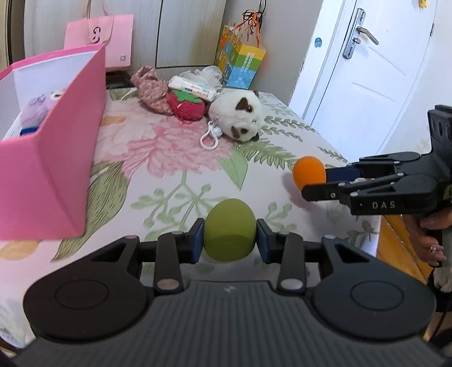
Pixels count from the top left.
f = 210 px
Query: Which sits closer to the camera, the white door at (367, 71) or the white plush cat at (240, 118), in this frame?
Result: The white plush cat
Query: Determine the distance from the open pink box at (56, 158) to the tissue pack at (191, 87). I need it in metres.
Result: 0.262 m
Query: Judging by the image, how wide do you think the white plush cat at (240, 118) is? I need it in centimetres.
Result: 8.3 cm
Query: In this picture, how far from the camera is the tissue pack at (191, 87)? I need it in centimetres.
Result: 32.7 cm
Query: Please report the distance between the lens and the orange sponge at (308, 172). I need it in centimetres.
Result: 23.2 cm
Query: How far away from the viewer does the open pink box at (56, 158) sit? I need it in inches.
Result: 4.3 in
